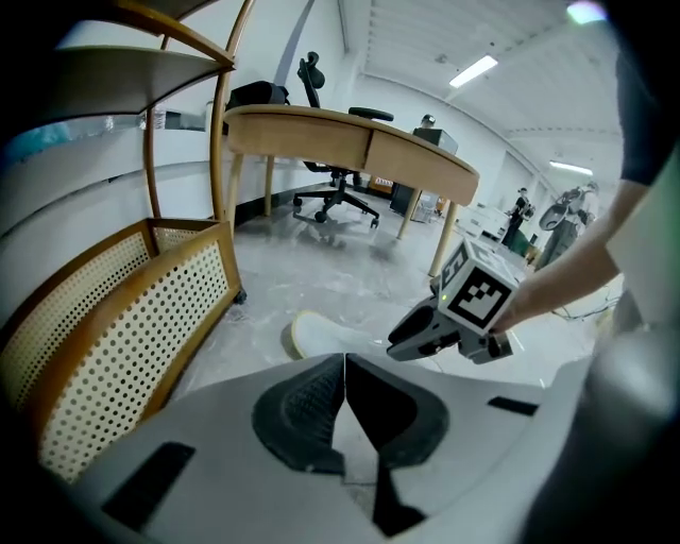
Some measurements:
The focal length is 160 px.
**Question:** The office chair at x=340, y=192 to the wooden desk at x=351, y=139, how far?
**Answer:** around 0.729 m

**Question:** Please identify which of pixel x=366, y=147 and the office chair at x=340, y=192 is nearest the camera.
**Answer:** pixel x=366, y=147

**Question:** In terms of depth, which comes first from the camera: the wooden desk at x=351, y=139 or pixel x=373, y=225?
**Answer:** the wooden desk at x=351, y=139

